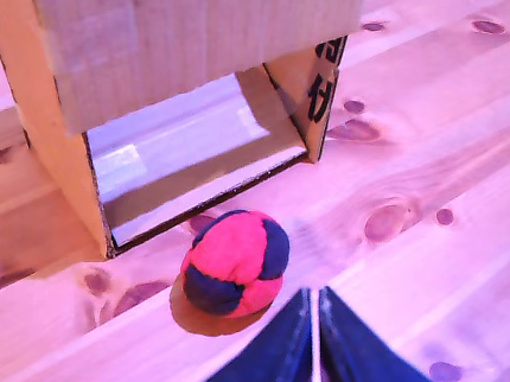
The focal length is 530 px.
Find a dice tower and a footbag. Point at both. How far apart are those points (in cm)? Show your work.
Dice tower: at (206, 4), depth ~ 21.2 cm
Footbag: at (236, 261), depth ~ 25.8 cm
Offset in the image plane ~ 10.9 cm
Depth offset = 25.8 - 21.2 = 4.6 cm
Straight-line distance = sqrt(offset in the image plane**2 + depth offset**2) = sqrt(10.9**2 + 4.6**2) = 11.8 cm
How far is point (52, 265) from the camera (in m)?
0.291
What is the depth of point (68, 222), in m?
0.308
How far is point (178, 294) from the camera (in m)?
0.288
